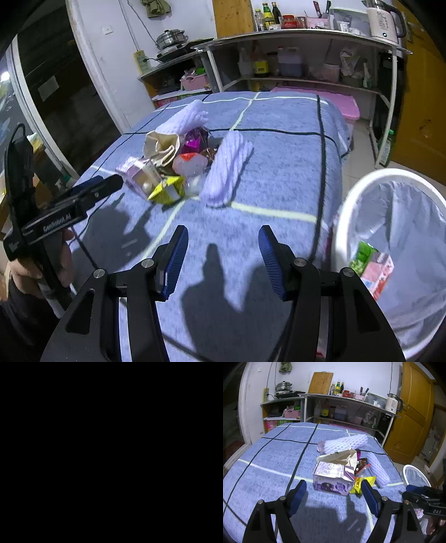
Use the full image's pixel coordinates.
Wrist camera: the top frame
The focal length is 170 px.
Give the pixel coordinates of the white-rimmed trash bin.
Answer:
[390,222]

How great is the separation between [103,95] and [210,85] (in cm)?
90.5

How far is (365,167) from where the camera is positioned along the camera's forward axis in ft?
2.455

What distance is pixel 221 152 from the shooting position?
0.208 metres

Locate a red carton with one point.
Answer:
(378,273)

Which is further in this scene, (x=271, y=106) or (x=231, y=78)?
(x=231, y=78)

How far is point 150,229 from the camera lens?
0.648ft

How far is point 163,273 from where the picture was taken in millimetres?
69

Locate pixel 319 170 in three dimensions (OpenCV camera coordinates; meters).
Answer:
(0.117, -0.020, 0.183)

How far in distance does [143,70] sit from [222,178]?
1510mm

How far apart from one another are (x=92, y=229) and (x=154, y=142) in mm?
181

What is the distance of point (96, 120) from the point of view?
2.265m

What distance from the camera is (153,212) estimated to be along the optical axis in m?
0.215

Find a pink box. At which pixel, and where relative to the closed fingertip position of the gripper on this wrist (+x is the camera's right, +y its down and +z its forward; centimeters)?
[346,107], offset (63.2, -44.4, 49.7)

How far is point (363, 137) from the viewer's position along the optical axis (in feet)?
2.937

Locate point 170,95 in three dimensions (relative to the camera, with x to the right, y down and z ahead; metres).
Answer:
(-0.411, -0.730, 1.191)

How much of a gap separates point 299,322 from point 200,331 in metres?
0.106

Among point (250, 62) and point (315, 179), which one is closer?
point (315, 179)

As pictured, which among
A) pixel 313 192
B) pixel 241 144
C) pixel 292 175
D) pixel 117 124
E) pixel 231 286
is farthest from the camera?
pixel 117 124

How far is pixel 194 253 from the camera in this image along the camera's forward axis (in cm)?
15.9
